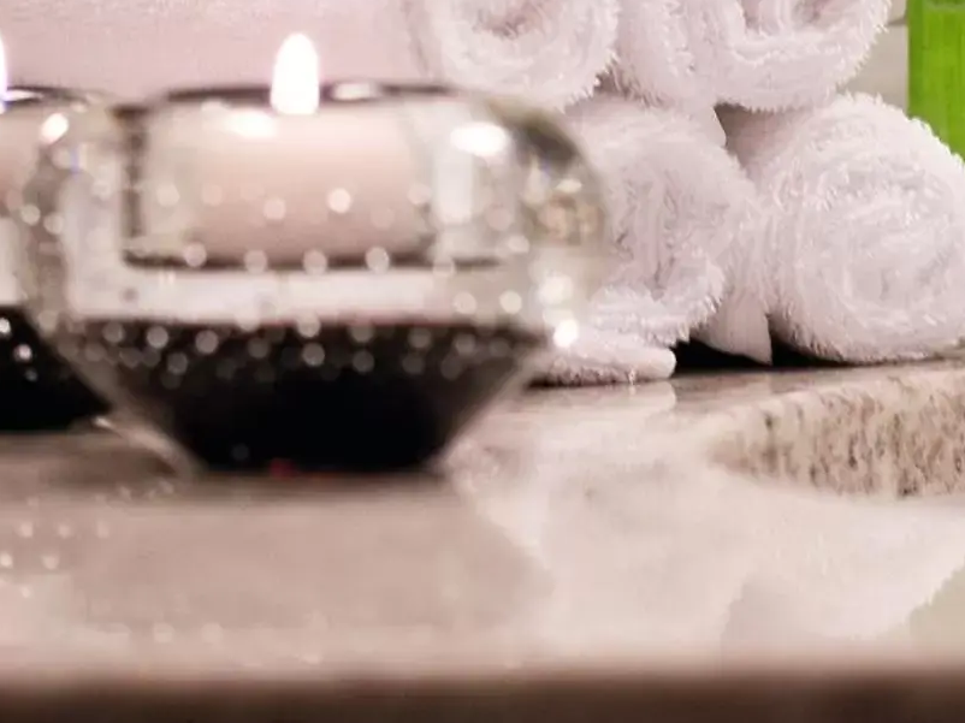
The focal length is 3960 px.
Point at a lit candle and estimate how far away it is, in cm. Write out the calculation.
Position in the image: (279, 177)
Endpoints: (140, 179), (436, 170)
Size in pixels = sqrt((436 - 140)**2 + (179 - 170)**2) = 296 px
Physical size ~ 4.7 cm
Depth = focal length * physical size / size in pixels = 3960 * 4.7 / 296 = 62.9 cm
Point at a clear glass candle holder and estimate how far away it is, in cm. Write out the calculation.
Position in the image: (308, 268)
Endpoints: (24, 273), (607, 259)
Size in pixels = sqrt((607 - 24)**2 + (273 - 259)**2) = 583 px
Physical size ~ 9.2 cm
Depth = focal length * physical size / size in pixels = 3960 * 9.2 / 583 = 62.5 cm
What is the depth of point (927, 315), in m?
0.792
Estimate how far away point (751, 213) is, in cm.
78.1
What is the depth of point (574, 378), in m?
0.754
